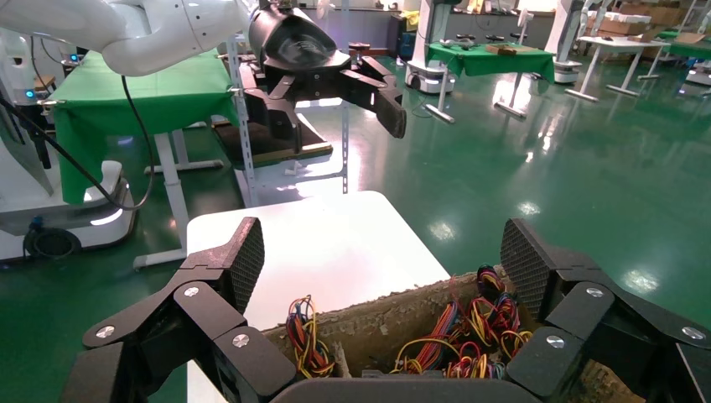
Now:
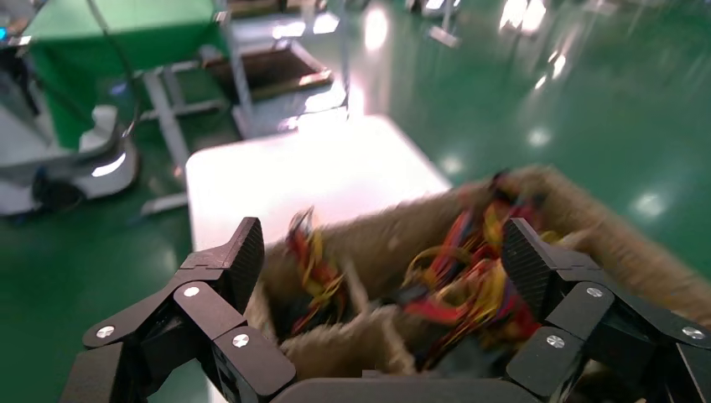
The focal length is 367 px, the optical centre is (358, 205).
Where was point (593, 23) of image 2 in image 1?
[577, 105]
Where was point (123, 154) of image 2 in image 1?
[122, 207]
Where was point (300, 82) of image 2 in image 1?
[301, 151]
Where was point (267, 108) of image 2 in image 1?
[268, 172]
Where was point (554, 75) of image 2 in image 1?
[542, 152]
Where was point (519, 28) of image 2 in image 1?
[509, 107]
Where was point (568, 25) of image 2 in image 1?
[554, 106]
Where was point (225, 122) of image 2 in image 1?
[226, 180]
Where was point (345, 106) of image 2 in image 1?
[343, 174]
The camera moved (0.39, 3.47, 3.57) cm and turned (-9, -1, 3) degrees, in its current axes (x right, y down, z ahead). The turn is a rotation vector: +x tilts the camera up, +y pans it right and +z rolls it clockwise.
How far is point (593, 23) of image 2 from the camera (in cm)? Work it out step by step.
In image 1: (577, 105)
Lens distortion: small
Corrected for the turn = (577, 105) rotated by (9, 1, -3) degrees = (592, 26)
Disparity in y = 26 - 23 = 3 px, too small to triangulate
Depth by eye ≈ 390.5 cm
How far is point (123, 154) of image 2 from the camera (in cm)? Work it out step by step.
In image 1: (122, 207)
Lens distortion: small
Corrected for the turn = (122, 207) rotated by (9, 1, -3) degrees = (128, 161)
Disparity in y = 161 - 154 = 7 px, too small to triangulate
Depth by eye ≈ 182.0 cm
